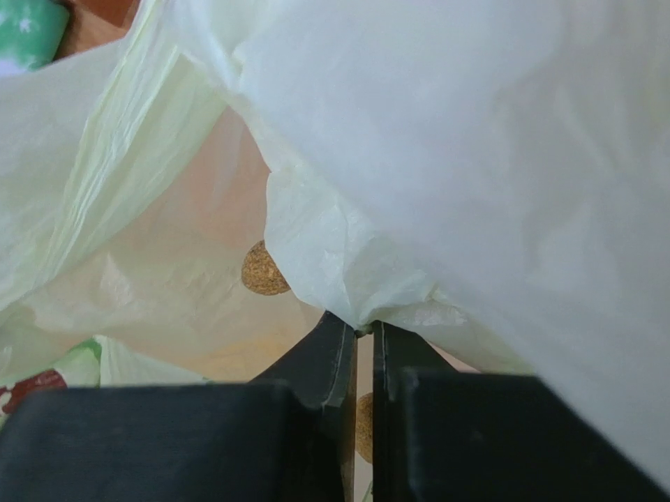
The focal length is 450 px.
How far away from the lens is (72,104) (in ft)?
0.529

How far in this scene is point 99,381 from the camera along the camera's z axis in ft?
0.571

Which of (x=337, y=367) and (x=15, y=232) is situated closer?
(x=337, y=367)

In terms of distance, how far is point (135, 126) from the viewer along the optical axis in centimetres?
15.6

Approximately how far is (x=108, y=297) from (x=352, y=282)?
10.8 cm

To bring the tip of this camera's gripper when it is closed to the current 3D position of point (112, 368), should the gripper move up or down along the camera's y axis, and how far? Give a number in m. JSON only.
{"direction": "down", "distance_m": 0.028}

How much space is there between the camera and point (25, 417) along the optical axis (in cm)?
3.5

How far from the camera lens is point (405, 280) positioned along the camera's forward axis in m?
0.116

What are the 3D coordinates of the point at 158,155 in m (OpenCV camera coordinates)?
(-0.063, -0.034, 0.165)

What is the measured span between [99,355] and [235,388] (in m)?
0.166

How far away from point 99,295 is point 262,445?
162 mm

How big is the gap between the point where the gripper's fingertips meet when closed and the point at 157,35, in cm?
11.7

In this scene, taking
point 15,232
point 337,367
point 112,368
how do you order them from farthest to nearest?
point 112,368, point 15,232, point 337,367

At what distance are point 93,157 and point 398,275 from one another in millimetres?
110

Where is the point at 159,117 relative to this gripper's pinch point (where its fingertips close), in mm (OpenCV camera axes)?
(-70, -63, 12)

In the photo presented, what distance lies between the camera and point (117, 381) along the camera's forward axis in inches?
6.93

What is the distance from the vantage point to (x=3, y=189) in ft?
0.484

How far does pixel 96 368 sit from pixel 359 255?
0.390ft

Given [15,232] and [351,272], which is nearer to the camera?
[351,272]

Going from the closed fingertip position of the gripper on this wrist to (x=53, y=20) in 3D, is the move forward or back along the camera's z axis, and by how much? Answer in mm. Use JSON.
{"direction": "forward", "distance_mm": 279}

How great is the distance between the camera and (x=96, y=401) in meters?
0.036

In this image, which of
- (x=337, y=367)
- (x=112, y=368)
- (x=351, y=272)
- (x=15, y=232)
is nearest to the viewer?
(x=337, y=367)

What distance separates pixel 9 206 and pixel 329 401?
137 mm

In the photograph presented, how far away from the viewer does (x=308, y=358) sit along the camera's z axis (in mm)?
91

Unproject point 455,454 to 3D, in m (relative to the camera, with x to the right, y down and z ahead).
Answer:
(0.008, 0.014, 0.031)

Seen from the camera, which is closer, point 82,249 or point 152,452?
point 152,452

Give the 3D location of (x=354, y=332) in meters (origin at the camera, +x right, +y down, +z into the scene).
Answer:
(0.005, 0.019, 0.105)
